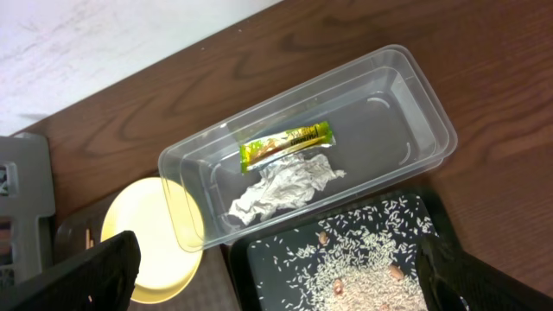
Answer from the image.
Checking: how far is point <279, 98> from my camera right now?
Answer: Point <279, 98> sits about 0.36 m away.
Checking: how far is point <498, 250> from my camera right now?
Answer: Point <498, 250> sits about 0.32 m away.
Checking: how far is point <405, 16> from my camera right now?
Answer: Point <405, 16> sits about 0.40 m away.
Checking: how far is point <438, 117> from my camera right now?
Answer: Point <438, 117> sits about 0.27 m away.
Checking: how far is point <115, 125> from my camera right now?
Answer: Point <115, 125> sits about 0.52 m away.
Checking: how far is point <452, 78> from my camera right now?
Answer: Point <452, 78> sits about 0.37 m away.
